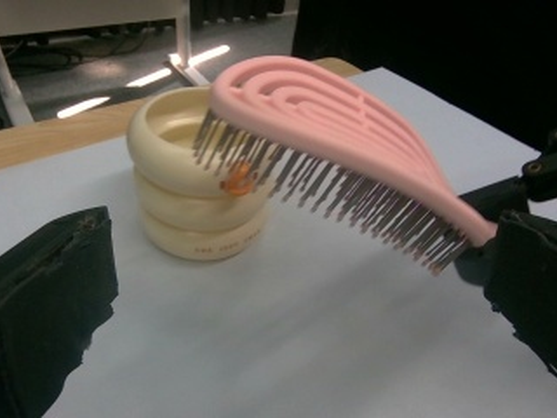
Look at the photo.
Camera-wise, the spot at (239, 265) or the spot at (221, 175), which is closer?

spot at (221, 175)

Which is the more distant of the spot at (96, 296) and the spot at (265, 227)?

spot at (265, 227)

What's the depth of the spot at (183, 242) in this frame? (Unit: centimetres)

26.7

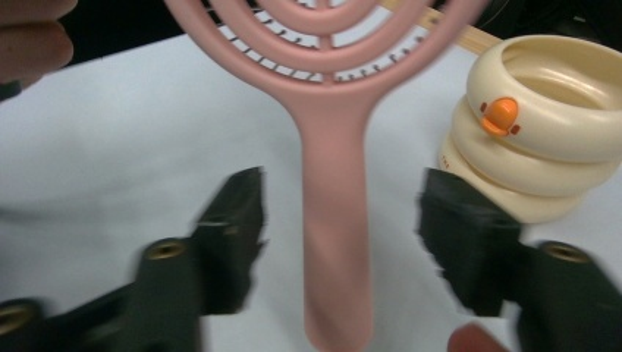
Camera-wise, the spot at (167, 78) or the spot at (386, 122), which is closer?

spot at (386, 122)

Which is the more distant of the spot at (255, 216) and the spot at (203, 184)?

spot at (203, 184)

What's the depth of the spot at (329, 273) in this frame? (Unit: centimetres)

12.2

